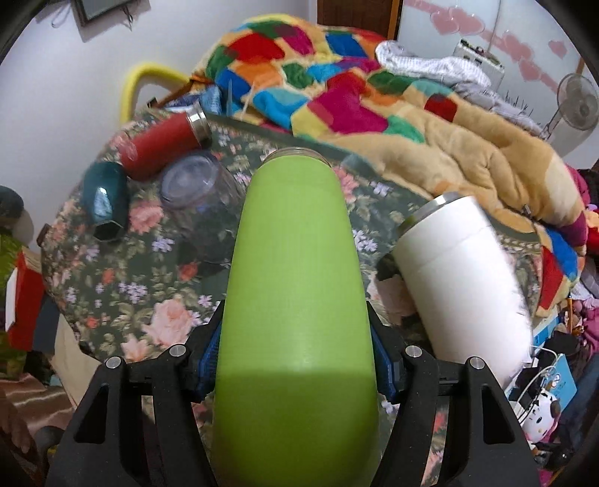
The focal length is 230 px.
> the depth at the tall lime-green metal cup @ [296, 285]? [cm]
8.2 centimeters
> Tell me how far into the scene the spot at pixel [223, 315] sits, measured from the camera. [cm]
9.1 centimeters
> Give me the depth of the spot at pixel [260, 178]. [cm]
12.2 centimeters
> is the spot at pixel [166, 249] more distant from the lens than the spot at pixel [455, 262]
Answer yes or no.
yes
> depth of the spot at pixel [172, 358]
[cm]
7.0 centimeters
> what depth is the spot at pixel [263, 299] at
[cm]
8.1 centimeters
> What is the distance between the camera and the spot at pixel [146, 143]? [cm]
23.2 centimeters
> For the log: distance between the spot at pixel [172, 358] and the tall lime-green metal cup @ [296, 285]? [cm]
5.4 centimeters
